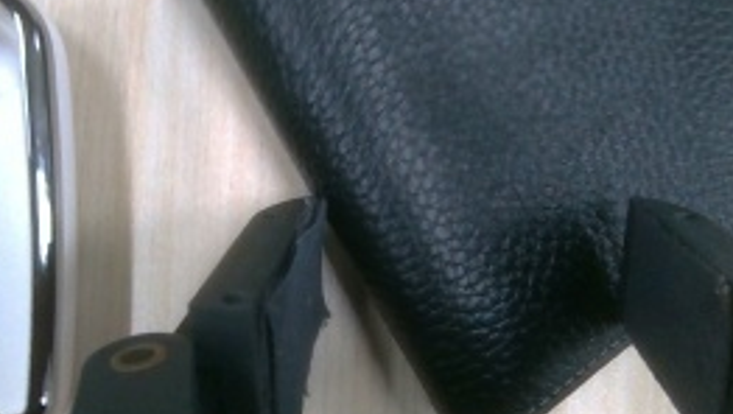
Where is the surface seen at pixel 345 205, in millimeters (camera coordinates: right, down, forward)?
(-3, 0, 101)

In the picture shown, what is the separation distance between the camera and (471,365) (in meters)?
0.10

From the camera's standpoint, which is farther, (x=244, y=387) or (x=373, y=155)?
(x=373, y=155)

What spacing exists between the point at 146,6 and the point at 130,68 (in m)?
0.01

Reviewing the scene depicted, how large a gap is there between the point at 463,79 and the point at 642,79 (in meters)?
0.04

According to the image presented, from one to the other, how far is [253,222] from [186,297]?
0.094 feet

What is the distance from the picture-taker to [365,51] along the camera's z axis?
3.98 inches

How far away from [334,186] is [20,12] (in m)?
0.05

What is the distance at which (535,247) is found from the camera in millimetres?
106

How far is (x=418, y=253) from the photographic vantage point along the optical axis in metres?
0.10

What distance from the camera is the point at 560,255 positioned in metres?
0.10

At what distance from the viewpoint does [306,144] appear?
0.10 metres

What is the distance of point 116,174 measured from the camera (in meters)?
0.10

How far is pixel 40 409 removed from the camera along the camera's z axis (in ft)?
0.30

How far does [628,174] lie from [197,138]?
7.8 centimetres

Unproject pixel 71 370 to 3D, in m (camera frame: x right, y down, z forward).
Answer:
(-0.046, 0.026, 0.100)

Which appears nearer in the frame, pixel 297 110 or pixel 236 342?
pixel 236 342

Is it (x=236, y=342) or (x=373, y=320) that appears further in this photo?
(x=373, y=320)

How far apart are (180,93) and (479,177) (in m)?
0.05

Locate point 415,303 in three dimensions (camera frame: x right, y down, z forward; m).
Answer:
(0.009, 0.016, 0.103)

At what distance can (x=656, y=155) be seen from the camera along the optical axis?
4.33 inches
